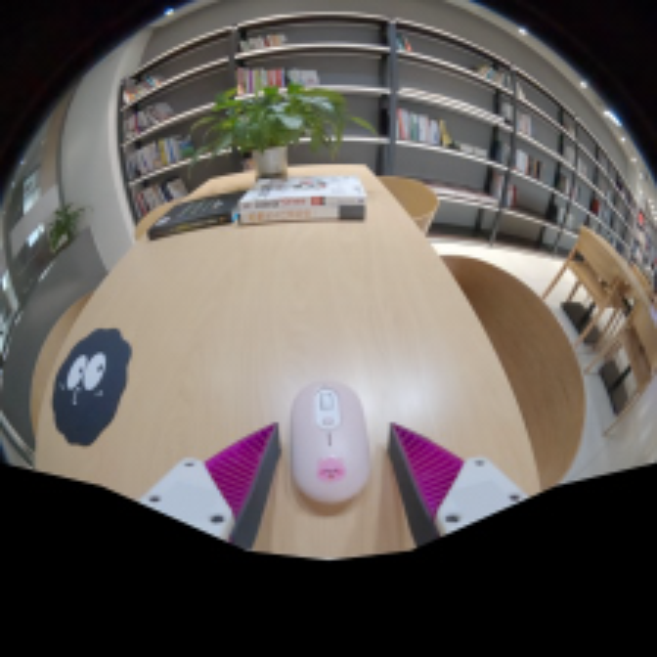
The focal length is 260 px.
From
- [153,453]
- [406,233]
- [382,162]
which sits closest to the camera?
[153,453]

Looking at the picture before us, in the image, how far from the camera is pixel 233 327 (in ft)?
0.965

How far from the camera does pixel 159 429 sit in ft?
0.651

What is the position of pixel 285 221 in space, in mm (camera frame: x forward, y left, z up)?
(502, 90, 223)

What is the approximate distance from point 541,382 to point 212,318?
1.731 ft

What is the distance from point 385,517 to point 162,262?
0.532 meters

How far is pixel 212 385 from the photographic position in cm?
23.8

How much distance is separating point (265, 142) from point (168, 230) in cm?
31.3

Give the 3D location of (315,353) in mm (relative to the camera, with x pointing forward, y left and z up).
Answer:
(267, 14, -27)

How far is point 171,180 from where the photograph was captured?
1666 mm

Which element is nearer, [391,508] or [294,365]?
[391,508]

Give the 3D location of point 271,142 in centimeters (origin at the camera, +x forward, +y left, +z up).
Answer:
(55.3, 15.8, 50.8)

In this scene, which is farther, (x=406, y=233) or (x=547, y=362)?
(x=406, y=233)

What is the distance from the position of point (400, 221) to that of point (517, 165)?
7.497 feet

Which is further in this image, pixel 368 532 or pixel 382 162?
pixel 382 162

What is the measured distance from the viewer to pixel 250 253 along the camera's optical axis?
41.1 centimetres

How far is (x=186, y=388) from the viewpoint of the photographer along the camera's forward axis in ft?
0.766

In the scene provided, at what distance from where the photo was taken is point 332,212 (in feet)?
1.606

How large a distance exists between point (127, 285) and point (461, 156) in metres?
2.571

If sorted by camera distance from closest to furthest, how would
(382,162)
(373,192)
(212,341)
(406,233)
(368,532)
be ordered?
(368,532)
(212,341)
(406,233)
(373,192)
(382,162)

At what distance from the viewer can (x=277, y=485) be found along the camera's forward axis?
17.4cm

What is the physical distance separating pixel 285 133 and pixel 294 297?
0.504 metres

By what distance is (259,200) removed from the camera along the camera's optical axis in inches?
18.55
